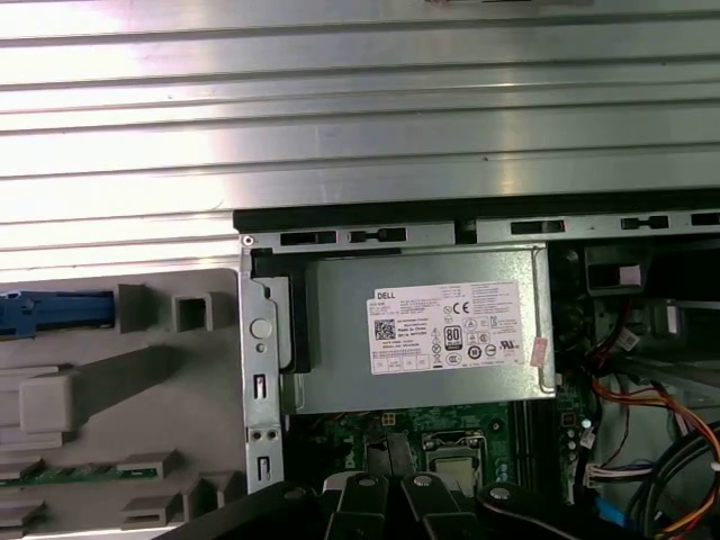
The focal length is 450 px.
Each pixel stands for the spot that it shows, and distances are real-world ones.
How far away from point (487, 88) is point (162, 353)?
0.359 meters

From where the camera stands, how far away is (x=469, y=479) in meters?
0.353

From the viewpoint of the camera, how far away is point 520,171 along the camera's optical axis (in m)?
0.389

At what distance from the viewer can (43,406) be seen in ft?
0.753

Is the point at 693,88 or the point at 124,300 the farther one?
the point at 693,88

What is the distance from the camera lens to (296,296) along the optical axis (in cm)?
21.0

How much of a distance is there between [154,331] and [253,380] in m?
0.205

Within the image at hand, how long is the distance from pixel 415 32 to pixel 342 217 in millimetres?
264

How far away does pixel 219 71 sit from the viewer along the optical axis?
1.262ft

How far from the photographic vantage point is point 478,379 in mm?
222

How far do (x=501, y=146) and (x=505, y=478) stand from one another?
278 mm

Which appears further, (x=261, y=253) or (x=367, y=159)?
(x=367, y=159)

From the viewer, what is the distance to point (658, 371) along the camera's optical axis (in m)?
0.301

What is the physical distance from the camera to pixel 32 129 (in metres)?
0.379

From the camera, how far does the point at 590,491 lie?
341 millimetres

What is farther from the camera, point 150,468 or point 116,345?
point 116,345

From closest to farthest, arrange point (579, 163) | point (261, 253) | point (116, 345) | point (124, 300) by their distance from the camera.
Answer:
point (261, 253) < point (124, 300) < point (116, 345) < point (579, 163)

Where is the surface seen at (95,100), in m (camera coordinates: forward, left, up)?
(0.381, 0.230, 0.151)

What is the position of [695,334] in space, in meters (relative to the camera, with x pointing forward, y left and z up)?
(0.371, -0.283, -0.050)

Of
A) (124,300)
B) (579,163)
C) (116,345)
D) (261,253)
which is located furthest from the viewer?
(579,163)

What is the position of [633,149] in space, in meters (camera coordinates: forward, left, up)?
(0.391, -0.243, 0.112)

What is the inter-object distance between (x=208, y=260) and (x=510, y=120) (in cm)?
28.9

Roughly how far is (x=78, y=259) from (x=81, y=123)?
0.387 ft
